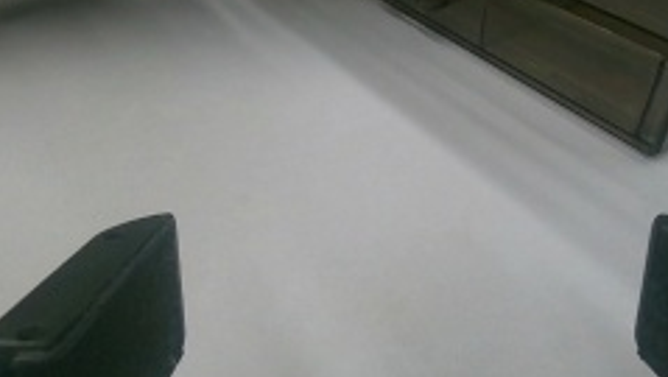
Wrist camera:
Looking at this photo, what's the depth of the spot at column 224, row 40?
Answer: Maybe 265 mm.
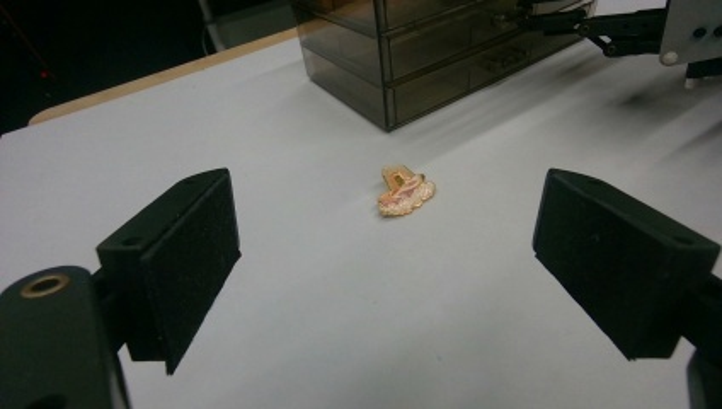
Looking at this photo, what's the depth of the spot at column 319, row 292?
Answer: Maybe 186 mm.
